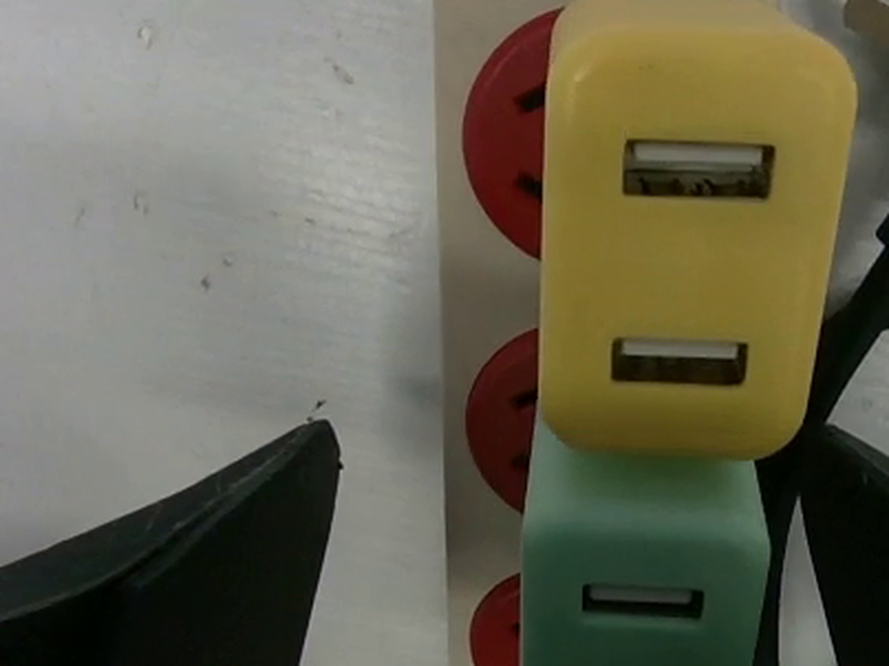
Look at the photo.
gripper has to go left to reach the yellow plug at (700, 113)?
No.
